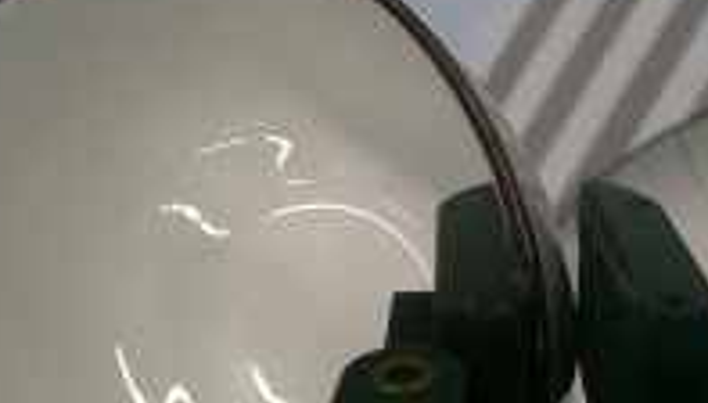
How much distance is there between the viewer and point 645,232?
8.7cm

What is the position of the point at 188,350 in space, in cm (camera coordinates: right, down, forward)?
(-3.5, 3.2, 17.4)

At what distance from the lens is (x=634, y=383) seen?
72mm

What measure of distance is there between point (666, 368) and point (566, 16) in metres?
0.21

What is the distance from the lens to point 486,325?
0.07m

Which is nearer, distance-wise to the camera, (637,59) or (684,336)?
(684,336)

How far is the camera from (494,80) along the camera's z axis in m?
0.26

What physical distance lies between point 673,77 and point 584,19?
38mm

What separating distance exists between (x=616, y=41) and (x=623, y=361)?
0.641 feet

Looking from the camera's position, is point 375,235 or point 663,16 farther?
point 663,16

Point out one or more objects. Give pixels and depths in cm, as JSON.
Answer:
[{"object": "white bowl", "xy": [159, 314], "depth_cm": 17.5}]

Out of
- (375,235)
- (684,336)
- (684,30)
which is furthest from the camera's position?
(684,30)

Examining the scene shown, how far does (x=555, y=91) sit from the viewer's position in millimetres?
253

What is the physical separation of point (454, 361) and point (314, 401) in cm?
9.9

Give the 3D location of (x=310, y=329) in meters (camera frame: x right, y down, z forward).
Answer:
(-0.008, 0.027, 0.166)

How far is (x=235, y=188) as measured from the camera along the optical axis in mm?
166

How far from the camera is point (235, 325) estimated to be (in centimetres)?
17.1

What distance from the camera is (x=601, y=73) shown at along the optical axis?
24.7 cm
